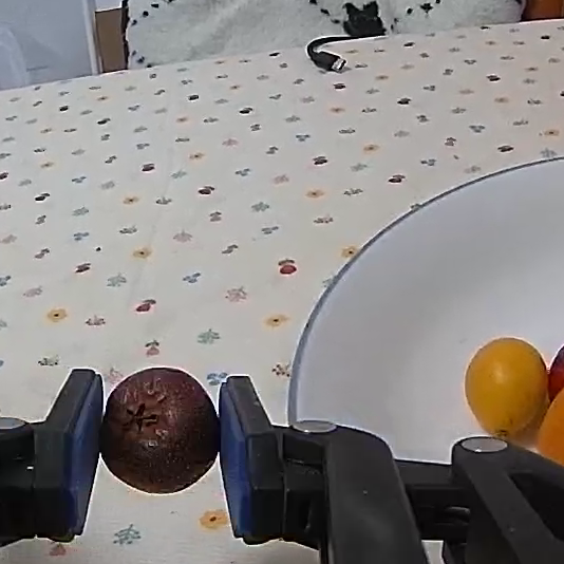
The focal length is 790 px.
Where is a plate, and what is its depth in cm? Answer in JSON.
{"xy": [522, 249], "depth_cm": 24.2}
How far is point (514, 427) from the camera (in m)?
0.191
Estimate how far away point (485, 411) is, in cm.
19.5
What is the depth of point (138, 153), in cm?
42.1
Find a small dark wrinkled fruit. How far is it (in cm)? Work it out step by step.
Position in the image: (157, 420)
Endpoints: (159, 368), (159, 492)
Size in pixels = 492 - 368 = 124 px
True size ≈ 2.1 cm
Distance from the camera = focal length * true size / size in pixels = 790 * 2.1 / 124 = 13.4 cm
